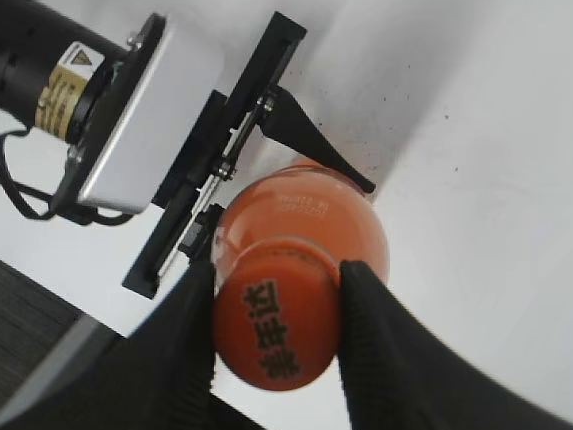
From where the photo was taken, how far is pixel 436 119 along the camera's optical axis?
1.056 feet

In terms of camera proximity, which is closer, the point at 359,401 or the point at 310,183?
the point at 359,401

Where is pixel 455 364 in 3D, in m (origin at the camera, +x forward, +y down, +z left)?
(0.078, 0.023, -0.026)

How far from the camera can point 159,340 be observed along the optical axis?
0.084 metres

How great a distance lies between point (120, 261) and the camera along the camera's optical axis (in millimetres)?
361

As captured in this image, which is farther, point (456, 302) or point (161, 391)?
point (456, 302)

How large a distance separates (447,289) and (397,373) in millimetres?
278

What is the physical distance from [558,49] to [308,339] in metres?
0.291

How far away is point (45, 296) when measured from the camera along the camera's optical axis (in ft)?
3.996

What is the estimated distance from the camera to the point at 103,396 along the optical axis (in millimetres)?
69

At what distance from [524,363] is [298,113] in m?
0.235

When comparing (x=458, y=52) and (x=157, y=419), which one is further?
(x=458, y=52)

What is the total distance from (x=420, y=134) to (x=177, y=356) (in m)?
0.277

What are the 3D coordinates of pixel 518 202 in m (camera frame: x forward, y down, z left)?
(0.322, -0.008, -0.151)

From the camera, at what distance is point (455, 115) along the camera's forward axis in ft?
1.050

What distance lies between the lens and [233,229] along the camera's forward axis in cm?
15.1

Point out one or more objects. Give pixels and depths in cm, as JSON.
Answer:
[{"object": "cap", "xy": [277, 338], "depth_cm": 10.3}]

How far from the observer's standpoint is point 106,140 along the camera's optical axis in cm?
15.9
